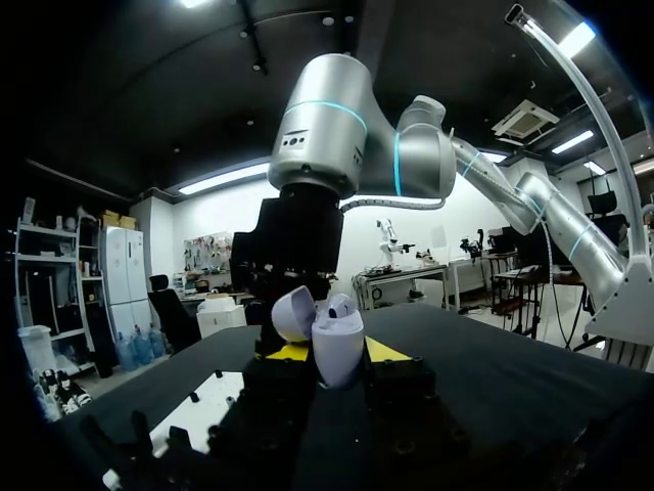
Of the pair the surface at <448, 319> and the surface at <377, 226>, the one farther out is the surface at <377, 226>.
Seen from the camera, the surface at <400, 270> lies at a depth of 2.30 m.
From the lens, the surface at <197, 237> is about 3.10 m away.
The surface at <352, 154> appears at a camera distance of 0.18 m.
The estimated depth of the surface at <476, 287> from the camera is 3.12 m.
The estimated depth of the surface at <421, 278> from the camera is 2.96 m.
